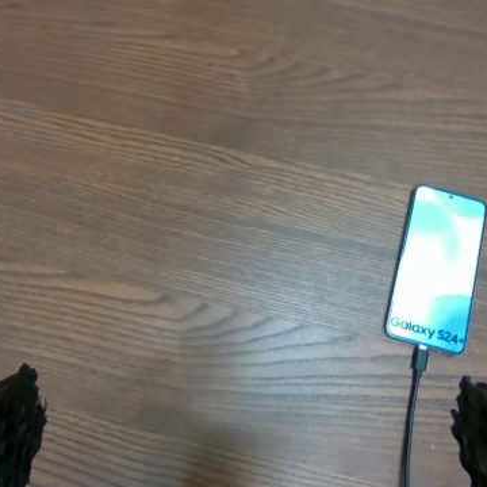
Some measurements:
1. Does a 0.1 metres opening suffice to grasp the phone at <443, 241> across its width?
yes
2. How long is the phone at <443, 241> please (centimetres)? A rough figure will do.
15 centimetres
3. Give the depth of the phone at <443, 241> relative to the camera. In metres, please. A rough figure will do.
0.43 metres
